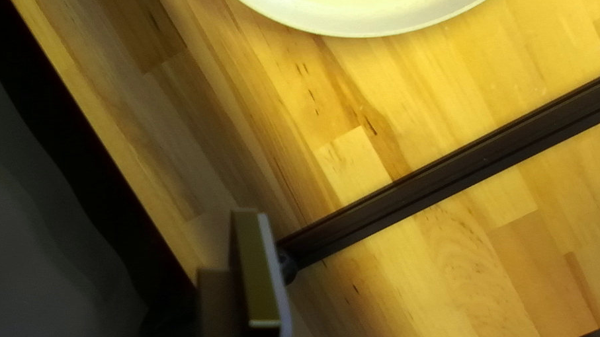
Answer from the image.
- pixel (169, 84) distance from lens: 0.462 m
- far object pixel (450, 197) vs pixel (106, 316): pixel (106, 316)
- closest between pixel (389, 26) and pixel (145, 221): pixel (389, 26)
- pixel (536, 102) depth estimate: 0.469 m
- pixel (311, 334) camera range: 0.508 m
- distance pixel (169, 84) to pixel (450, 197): 0.197 m
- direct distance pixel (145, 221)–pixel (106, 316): 0.108 m
